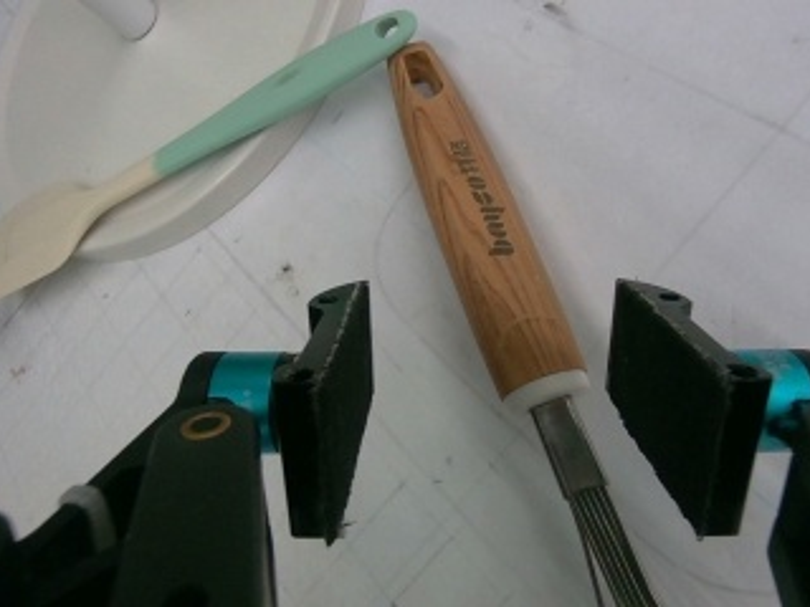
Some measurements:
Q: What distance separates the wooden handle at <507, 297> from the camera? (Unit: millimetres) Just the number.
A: 132
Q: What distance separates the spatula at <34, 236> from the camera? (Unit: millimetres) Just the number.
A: 215
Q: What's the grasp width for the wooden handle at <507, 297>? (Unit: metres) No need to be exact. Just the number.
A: 0.02
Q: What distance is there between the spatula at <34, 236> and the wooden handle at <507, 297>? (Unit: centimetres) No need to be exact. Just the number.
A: 20
